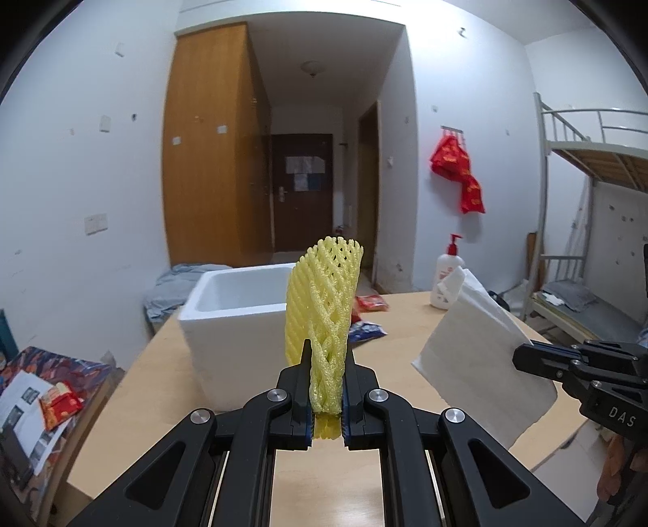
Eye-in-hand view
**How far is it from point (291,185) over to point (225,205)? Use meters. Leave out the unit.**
2.61

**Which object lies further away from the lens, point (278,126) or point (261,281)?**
point (278,126)

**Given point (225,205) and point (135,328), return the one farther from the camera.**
point (225,205)

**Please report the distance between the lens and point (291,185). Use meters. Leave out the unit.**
3.96

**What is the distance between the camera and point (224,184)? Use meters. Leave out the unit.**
1.54

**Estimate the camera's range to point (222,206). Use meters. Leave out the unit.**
1.59

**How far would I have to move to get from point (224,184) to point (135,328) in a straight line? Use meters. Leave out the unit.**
1.12

